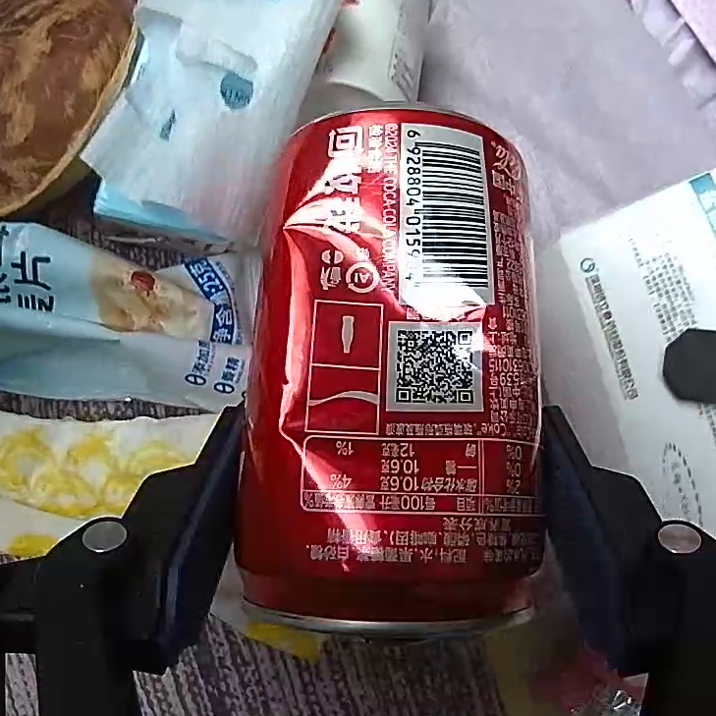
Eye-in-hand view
Between the dented red cola can and the crumpled white wrapper, the one more in the foreground is the dented red cola can.
The camera sees the bed cover at a depth of 34.8 centimetres.
The real width of the dented red cola can is roughly 5.0 centimetres.
